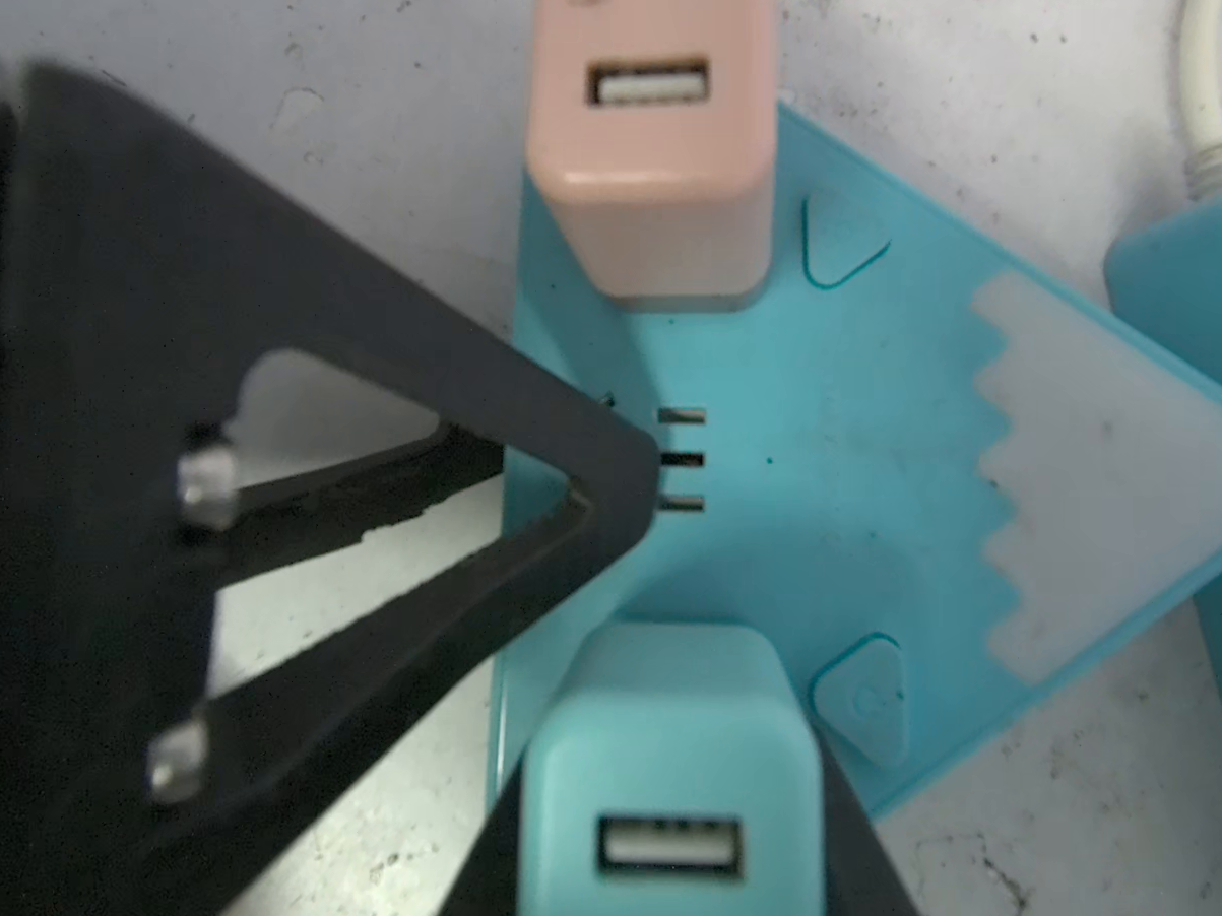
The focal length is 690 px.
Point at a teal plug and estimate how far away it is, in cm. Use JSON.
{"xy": [668, 850], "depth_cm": 6.2}
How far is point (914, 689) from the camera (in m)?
0.10
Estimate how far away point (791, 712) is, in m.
0.06
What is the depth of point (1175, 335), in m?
0.14
